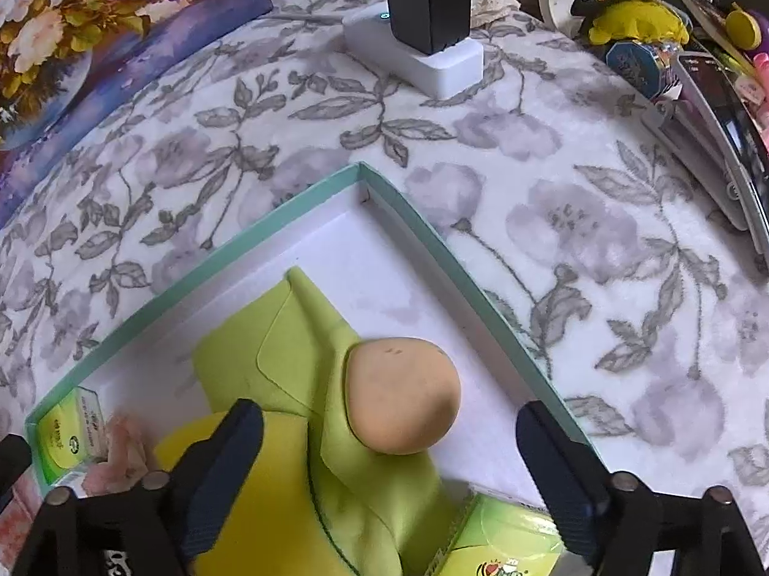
Suppose an object were set at the exact midpoint of the yellow sponge at pixel [272, 566] and the beige egg-shaped sponge at pixel [401, 384]. Would it show up left of the yellow sponge at pixel [272, 566] in the image?
(1) no
(2) yes
Answer:
(1) no
If a tape measure were stretched from the yellow sponge at pixel [272, 566] to the beige egg-shaped sponge at pixel [401, 384], which way would it unroll in the image, left or right?
(1) right
(2) left
Answer:
(1) right
